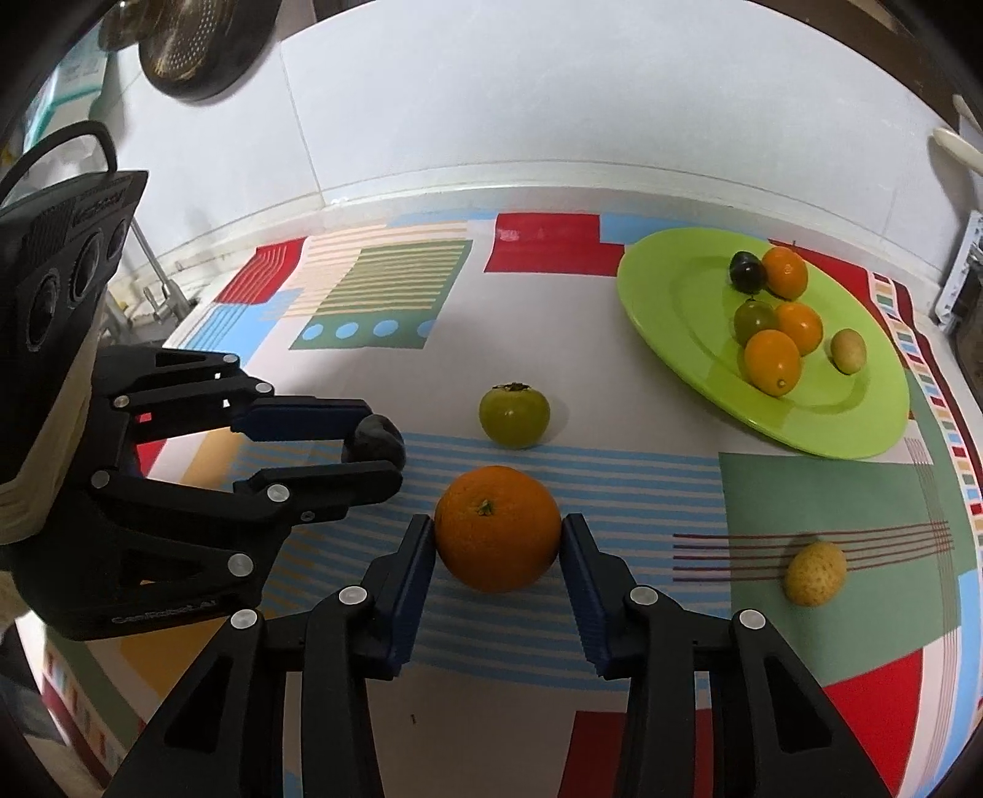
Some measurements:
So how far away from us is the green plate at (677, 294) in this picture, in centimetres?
21.2
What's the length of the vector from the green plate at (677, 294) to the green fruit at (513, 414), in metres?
0.146
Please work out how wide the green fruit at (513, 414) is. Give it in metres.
0.029
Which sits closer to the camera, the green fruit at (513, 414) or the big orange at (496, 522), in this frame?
big orange
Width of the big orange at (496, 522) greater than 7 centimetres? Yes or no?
no
